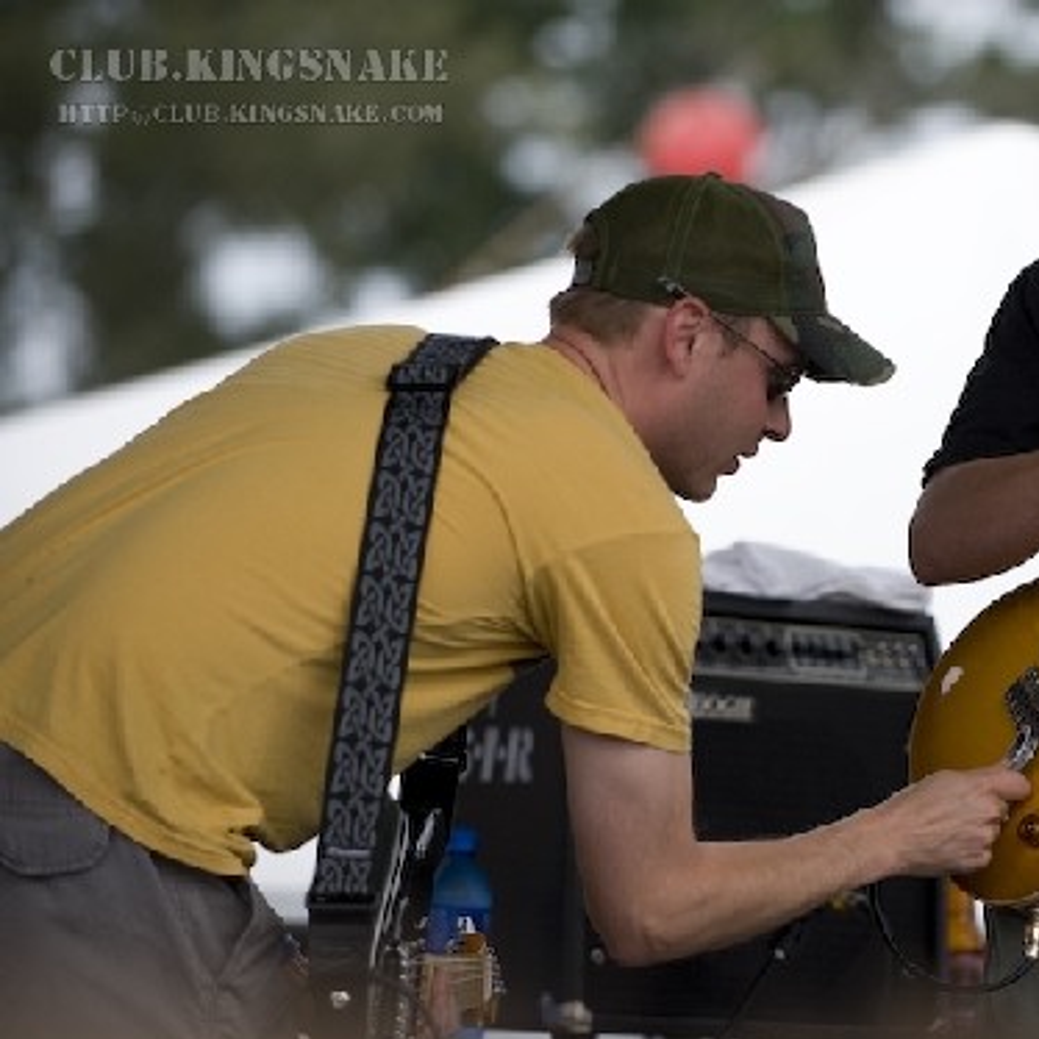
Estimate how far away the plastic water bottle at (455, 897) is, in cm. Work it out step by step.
Edge pixels: (461, 825), (454, 952)
Actual size ≈ 20.0 cm
Size in the image = √((461 − 454)² + (952 − 825)²) = 127 px
Focal length ≈ 5730 px
Depth = focal length × actual size / size in the image = 5730 × 20.0 / 127 = 902.4 cm
